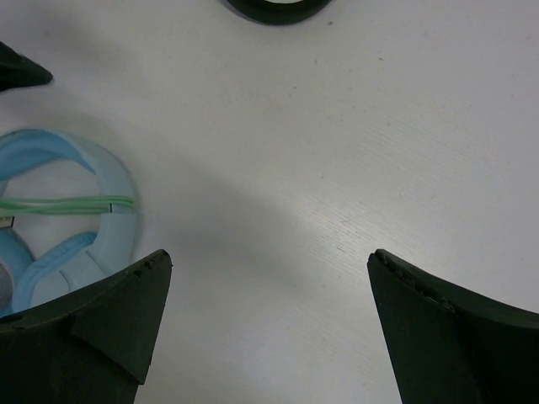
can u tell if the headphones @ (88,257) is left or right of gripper left
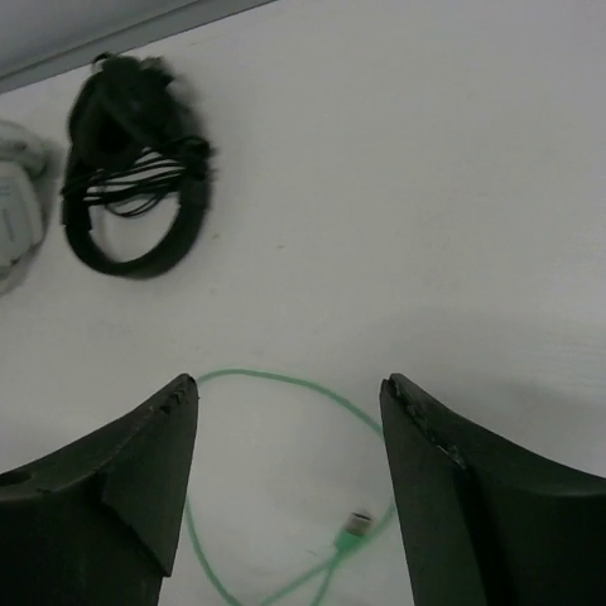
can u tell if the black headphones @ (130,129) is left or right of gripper left
